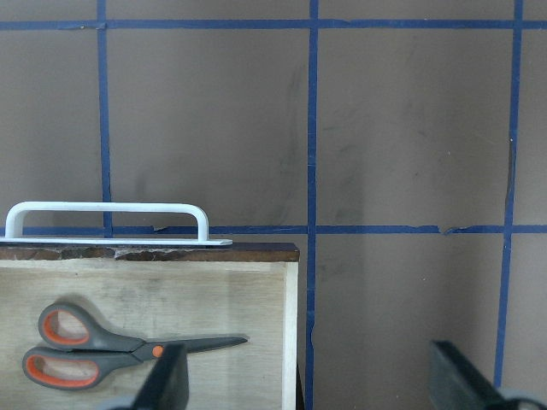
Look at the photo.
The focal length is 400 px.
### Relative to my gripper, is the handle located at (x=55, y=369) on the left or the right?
left

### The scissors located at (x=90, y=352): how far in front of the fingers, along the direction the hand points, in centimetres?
19.4 cm

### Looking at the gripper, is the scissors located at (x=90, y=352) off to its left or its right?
left

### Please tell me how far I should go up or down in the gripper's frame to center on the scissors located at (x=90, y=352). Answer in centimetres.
9.5 cm down

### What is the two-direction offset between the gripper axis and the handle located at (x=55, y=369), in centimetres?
21.5 cm left, 11.1 cm down

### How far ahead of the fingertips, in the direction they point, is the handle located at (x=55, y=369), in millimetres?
194 mm

